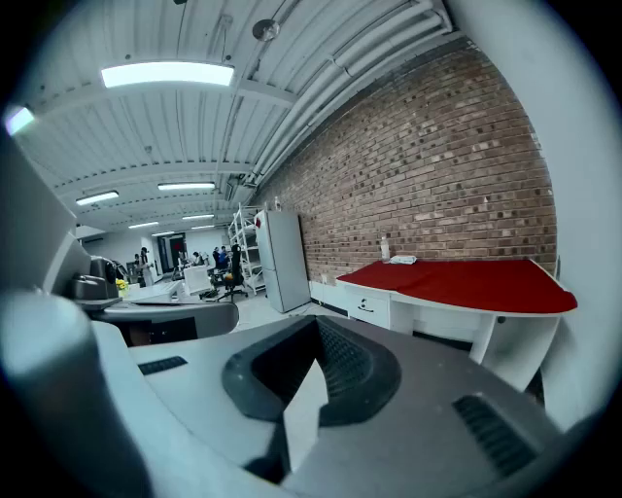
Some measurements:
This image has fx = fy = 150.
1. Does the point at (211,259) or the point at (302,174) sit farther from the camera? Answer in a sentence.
Of the two, the point at (211,259) and the point at (302,174), the farther is the point at (211,259).
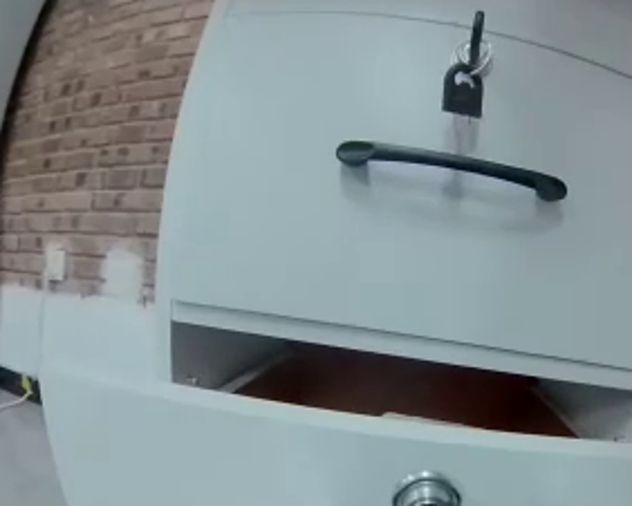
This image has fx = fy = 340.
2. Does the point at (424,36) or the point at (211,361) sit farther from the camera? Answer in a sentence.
Of the two, the point at (424,36) and the point at (211,361), the farther is the point at (211,361).
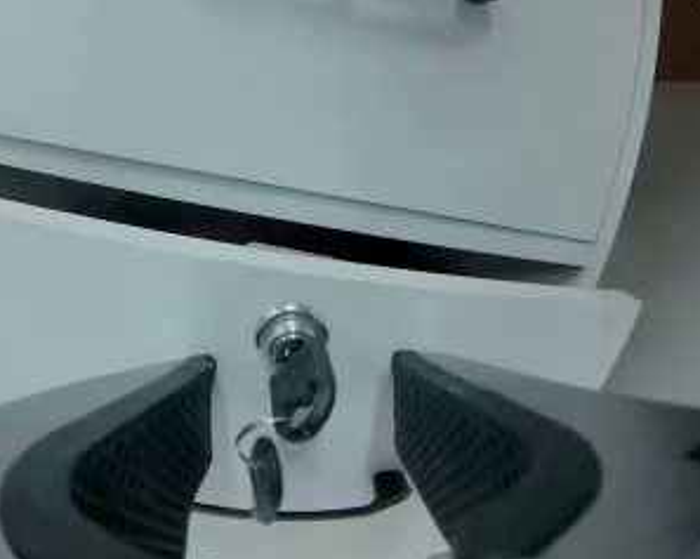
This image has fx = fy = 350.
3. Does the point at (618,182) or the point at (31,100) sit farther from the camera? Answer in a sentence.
Of the two, the point at (618,182) and the point at (31,100), the farther is the point at (618,182).
